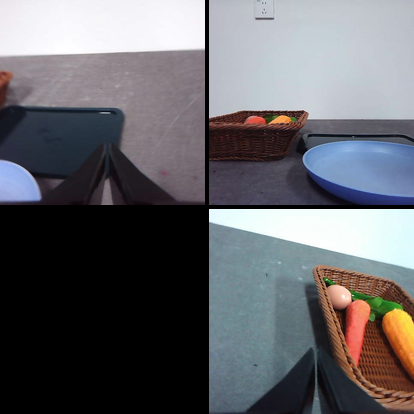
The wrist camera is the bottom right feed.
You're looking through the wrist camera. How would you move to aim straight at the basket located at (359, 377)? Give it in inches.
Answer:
Right by 1.6 inches, down by 2.7 inches
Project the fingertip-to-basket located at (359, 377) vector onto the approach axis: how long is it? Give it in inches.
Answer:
2.5 inches
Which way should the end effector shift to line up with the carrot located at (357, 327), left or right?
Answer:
Right
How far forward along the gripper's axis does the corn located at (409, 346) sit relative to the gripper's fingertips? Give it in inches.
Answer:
6.3 inches
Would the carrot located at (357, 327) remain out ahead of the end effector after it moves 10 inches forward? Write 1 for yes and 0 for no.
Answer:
0
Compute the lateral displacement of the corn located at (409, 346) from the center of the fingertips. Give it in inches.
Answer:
Right by 5.3 inches
